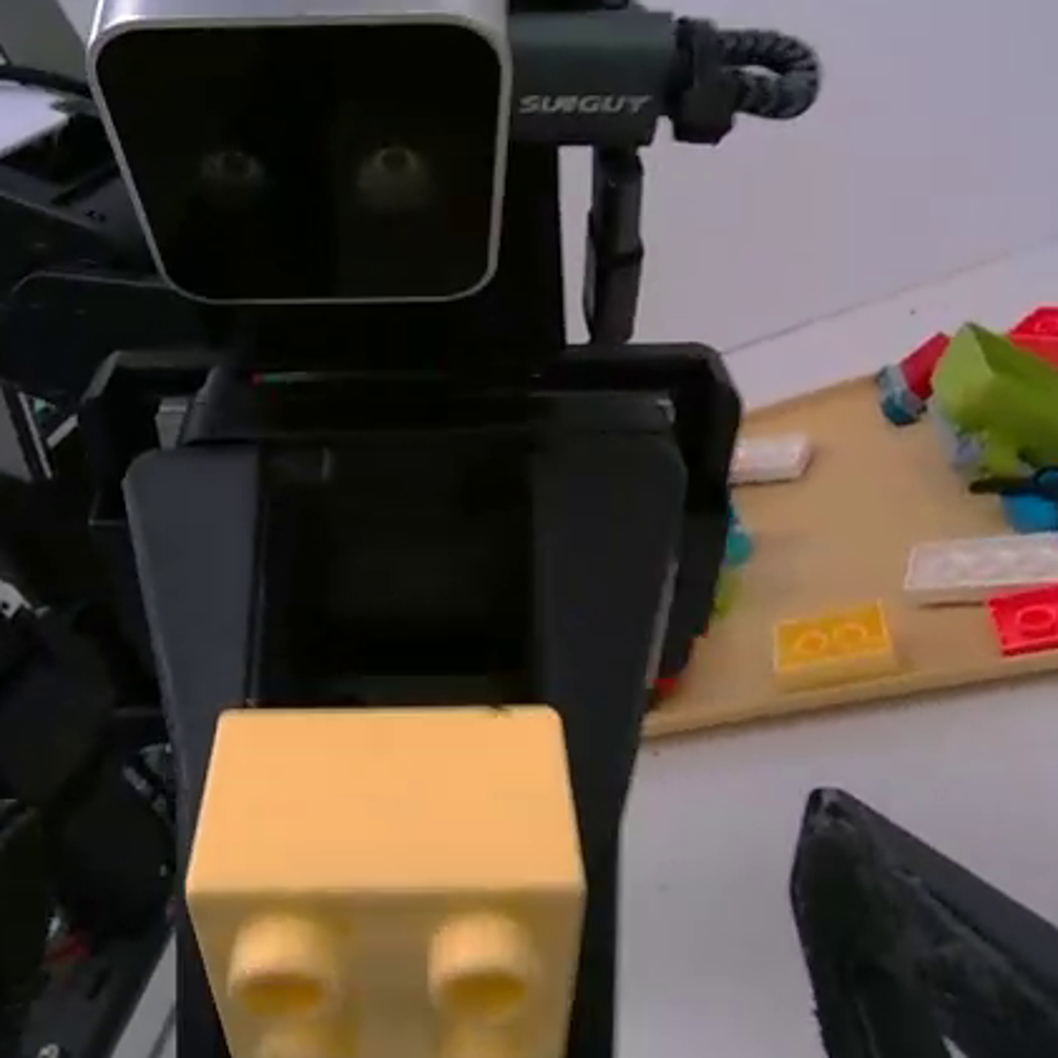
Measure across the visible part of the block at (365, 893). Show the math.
Physical span ≈ 3.2 cm
Edge pixels: (187, 893), (584, 893)
Apparent span = 584 − 187 = 397 px
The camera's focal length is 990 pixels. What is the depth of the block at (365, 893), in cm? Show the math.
Distance from the camera = focal length × physical span / apparent span = 990 × 3.2 / 397 = 8.0 cm
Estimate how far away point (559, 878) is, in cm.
7.9
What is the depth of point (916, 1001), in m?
0.07
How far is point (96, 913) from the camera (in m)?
0.45
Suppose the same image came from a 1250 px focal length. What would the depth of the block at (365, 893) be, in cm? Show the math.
Distance from the camera = focal length × physical span / apparent span = 1250 × 3.2 / 397 = 10.1 cm
